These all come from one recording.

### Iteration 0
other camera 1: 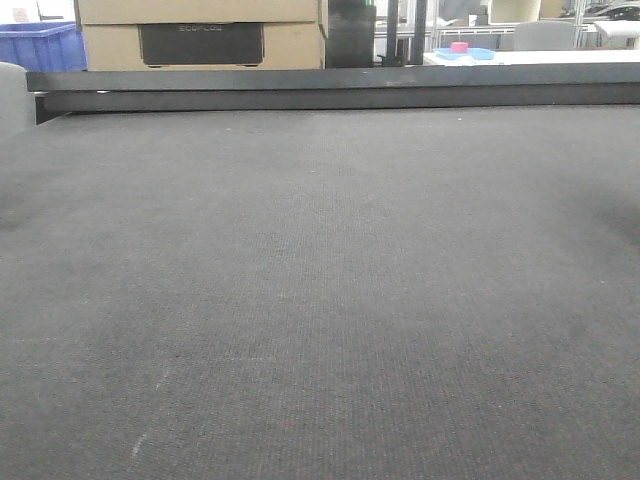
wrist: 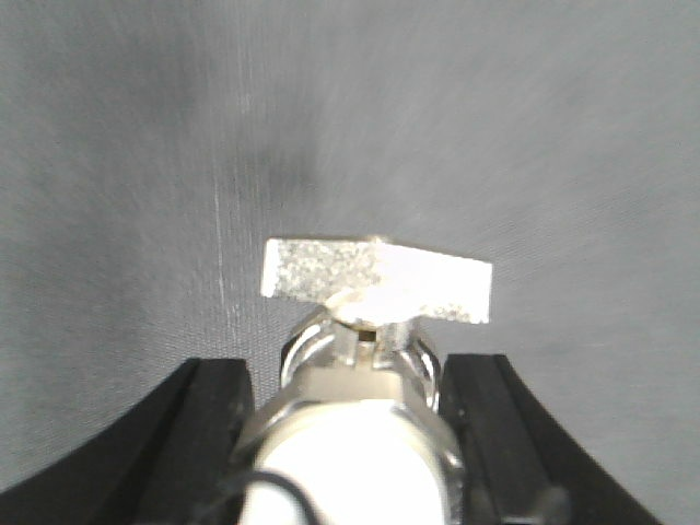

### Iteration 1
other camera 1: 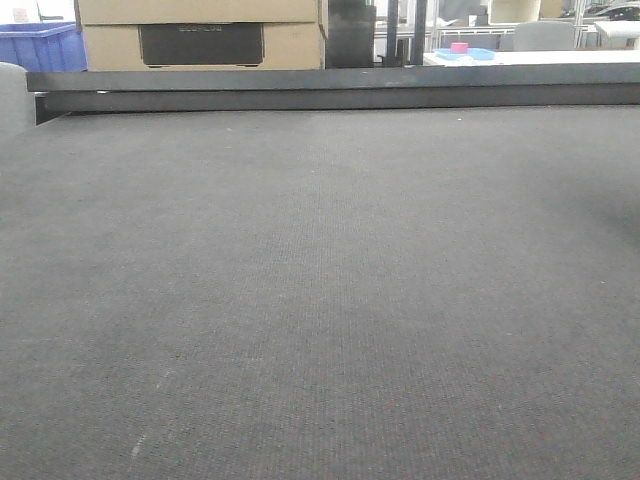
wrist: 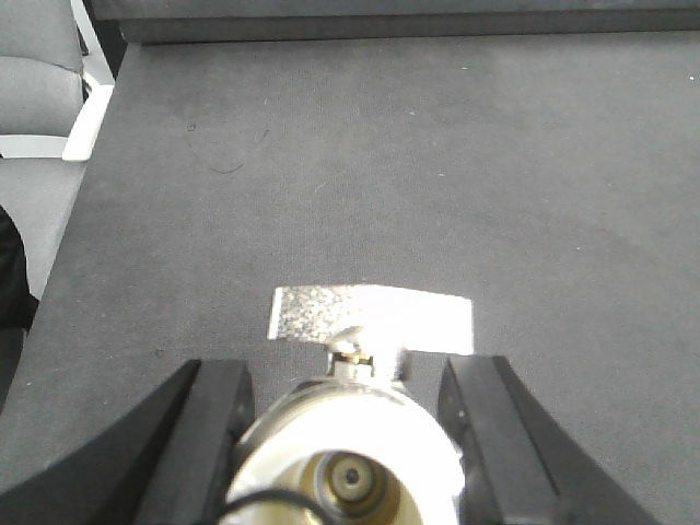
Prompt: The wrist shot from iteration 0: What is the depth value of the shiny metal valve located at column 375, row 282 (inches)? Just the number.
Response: 4.2

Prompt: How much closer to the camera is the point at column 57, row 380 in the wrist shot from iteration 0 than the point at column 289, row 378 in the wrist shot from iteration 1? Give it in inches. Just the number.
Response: 9.6

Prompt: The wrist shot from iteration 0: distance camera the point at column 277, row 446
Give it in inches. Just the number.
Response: 3.2

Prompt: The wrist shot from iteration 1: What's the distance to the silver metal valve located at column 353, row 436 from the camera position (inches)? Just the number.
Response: 3.7

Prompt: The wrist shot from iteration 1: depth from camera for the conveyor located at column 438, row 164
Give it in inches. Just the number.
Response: 26.8

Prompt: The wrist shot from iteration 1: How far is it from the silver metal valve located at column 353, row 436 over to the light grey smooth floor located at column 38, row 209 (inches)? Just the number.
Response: 36.0

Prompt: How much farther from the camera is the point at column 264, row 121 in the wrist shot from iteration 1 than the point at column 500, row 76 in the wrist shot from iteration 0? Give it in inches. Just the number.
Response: 18.9

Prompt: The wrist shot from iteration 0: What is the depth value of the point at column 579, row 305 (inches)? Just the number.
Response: 10.5

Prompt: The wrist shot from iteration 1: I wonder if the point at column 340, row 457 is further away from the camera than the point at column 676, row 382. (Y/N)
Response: N

